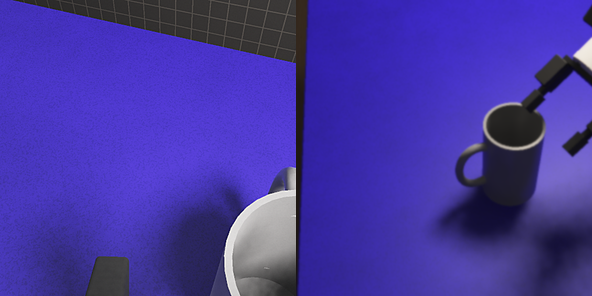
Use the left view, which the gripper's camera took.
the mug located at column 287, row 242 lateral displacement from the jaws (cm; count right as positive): 4.5
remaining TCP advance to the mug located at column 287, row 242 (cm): 7.2
